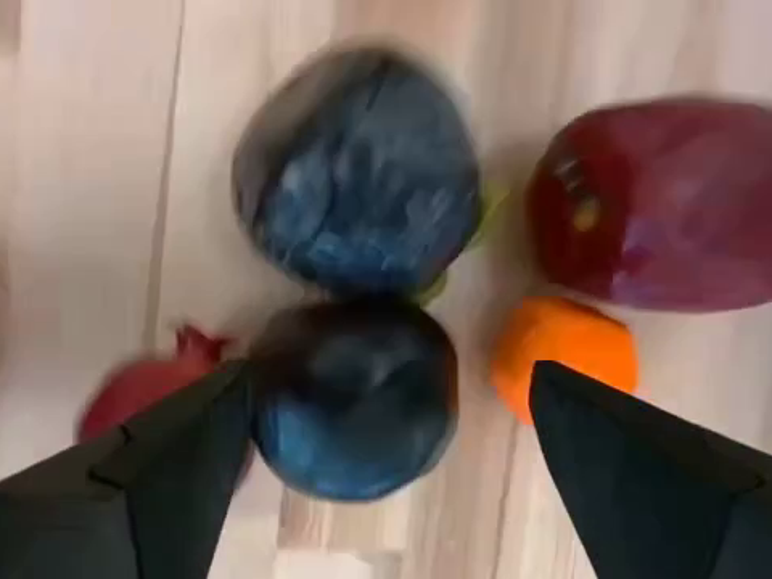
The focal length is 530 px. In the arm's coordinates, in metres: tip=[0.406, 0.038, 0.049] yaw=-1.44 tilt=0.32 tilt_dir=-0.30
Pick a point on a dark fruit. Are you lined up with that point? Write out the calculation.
Dark fruit: at (351, 394)
Spot straight below the gripper: (384, 373)
Error right in the picture ≈ -0.008 m
Error up in the picture ≈ -0.005 m
Picture right, in the arm's axes = (cos(yaw), sin(yaw)) = (cos(-1.44), sin(-1.44)) = (0.130, -0.991)
Picture up, in the arm's axes = (-sin(yaw), cos(yaw)) = (0.991, 0.130)
Move = error right × picture right + error up × picture up = -0.008 × (0.130, -0.991) + (-0.005) × (0.991, 0.130) = (-0.006, 0.007) m
Goal = tip + move = (0.406, 0.038) + (-0.006, 0.007) = (0.400, 0.045) m
Length of the move = √((-0.006)² + 0.007²) = 0.009 m
Lined up (within 0.02 m)? 0.009 < 0.02, so yes
